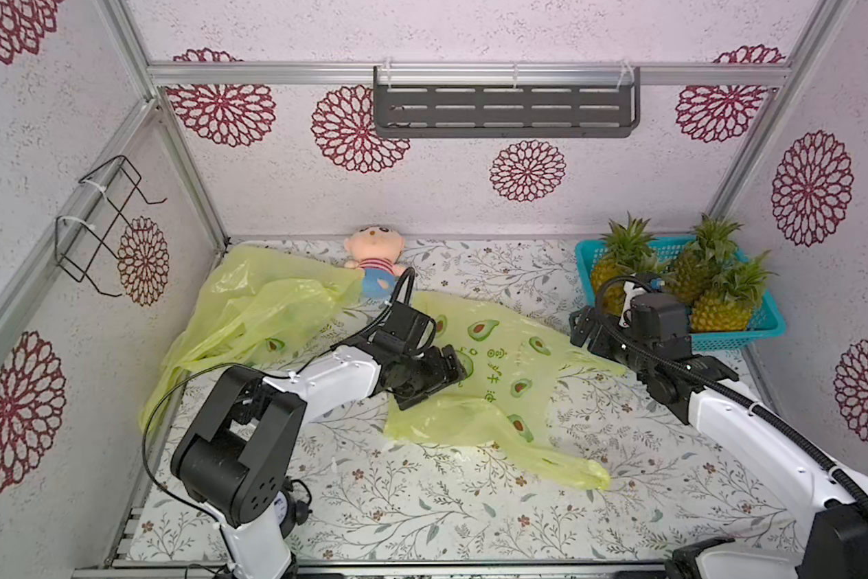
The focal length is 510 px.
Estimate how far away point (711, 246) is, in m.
0.979
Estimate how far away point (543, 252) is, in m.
1.213
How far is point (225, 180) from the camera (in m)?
1.145
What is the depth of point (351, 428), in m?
0.935
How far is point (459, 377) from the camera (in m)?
0.842
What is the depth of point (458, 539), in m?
0.814
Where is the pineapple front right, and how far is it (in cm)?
(728, 305), 95.2 cm
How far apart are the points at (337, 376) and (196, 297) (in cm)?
62.2
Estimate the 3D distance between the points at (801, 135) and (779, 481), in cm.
74.5
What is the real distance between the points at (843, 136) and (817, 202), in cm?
11.6
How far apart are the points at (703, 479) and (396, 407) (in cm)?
54.0
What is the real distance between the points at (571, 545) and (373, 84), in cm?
84.3
